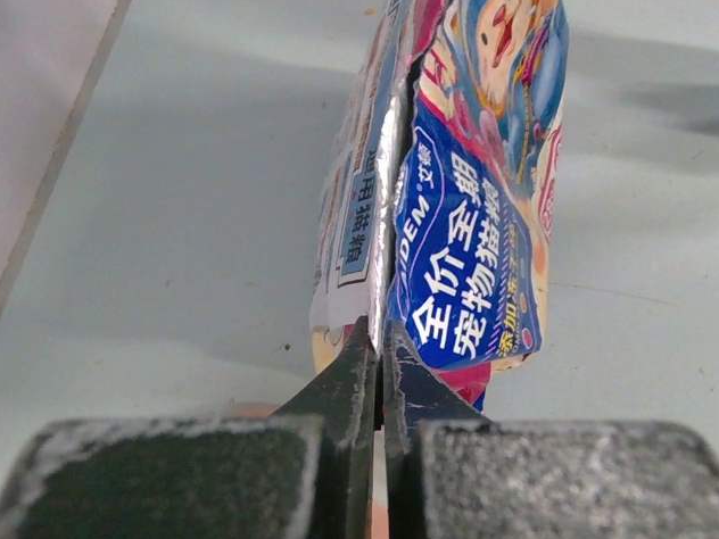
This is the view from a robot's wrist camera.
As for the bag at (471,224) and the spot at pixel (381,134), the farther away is the bag at (471,224).
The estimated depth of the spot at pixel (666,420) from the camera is 37.4 centimetres.
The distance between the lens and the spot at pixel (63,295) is 48.5 centimetres.
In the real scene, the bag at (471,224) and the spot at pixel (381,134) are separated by 6.5 centimetres, point to point.
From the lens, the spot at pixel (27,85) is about 50.9 centimetres away.
